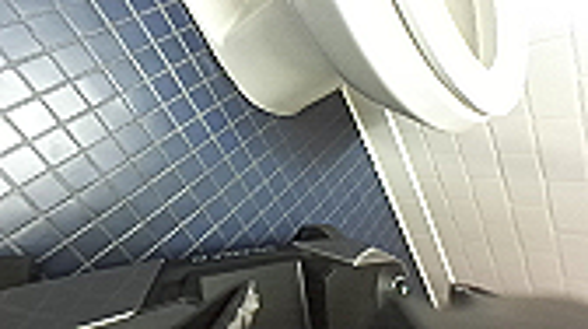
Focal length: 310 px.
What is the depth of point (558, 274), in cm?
81.9
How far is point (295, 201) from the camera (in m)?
0.798
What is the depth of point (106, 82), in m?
0.546
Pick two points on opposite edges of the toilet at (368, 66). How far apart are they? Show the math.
True size ≈ 53.4 cm
Edge pixels: (222, 66), (523, 66)
Size in the image = 523 - 222 = 301 px
